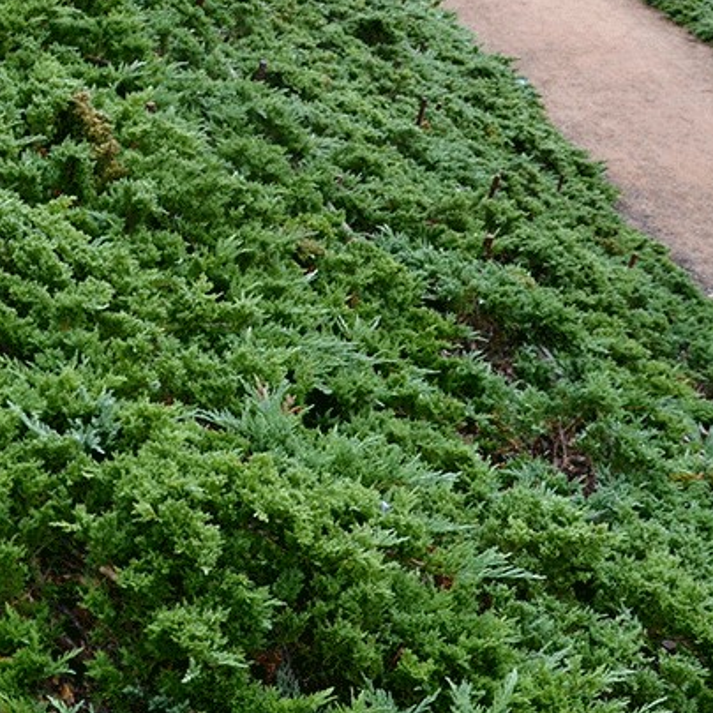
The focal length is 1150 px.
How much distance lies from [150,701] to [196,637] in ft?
0.76

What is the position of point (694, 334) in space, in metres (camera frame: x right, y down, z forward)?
(2.32, -0.15, 7.97)

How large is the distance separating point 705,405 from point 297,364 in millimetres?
3147

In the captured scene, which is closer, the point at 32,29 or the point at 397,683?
the point at 397,683

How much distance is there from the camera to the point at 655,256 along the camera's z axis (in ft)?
29.2

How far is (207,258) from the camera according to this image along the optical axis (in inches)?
210

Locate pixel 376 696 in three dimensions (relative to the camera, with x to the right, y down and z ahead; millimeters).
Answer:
(66, 1114, 3720)

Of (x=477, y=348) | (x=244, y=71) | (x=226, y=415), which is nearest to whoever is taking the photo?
(x=226, y=415)

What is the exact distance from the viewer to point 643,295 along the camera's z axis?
8.12 metres

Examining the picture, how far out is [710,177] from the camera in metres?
11.2

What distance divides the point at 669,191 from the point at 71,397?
26.1 ft

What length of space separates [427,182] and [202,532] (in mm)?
4411

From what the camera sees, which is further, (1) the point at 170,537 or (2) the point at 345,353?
(2) the point at 345,353

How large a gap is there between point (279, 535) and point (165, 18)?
430 centimetres

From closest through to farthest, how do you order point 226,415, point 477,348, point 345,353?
point 226,415 → point 345,353 → point 477,348

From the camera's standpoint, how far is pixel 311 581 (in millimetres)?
3896

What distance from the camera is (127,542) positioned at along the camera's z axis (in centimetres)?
370

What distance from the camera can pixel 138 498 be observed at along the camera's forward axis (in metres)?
3.75

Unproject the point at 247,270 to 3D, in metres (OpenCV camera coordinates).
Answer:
(-0.52, -0.41, 5.52)

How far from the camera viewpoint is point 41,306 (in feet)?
14.8

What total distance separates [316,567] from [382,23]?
730 cm

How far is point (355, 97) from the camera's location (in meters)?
8.19

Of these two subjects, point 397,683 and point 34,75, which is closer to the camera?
point 397,683
